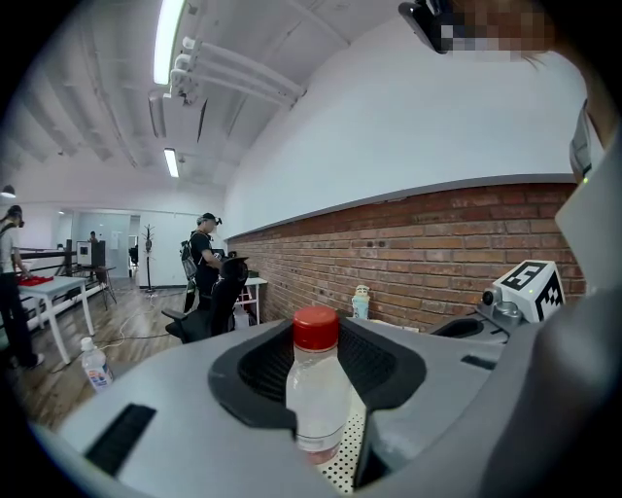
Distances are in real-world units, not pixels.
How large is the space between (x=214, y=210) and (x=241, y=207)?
7.657 ft

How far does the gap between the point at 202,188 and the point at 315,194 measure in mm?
4539

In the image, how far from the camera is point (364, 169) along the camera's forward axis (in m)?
0.697

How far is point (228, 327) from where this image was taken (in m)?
1.103

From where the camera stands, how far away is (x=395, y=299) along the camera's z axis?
0.695 m

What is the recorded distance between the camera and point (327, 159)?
0.903 m

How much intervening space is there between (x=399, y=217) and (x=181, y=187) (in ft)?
17.114

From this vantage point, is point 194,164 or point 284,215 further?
point 194,164

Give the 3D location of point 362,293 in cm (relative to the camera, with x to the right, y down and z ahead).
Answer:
(26.5, 24.1, 72.9)

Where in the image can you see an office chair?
(209, 306)

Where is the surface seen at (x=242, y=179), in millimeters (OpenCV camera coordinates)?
(-1352, -1318, 2545)

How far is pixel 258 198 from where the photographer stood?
1.814 metres

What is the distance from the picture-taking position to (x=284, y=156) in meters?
1.339

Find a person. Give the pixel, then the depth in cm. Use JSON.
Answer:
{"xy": [203, 257], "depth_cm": 143.4}

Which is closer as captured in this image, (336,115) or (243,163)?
(336,115)

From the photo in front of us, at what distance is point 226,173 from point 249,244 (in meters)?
2.449

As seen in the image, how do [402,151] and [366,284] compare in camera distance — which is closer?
[402,151]

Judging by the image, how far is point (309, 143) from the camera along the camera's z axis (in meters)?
1.048

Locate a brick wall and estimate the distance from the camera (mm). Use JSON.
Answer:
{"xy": [436, 253], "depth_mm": 556}

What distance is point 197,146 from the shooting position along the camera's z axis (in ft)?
7.162
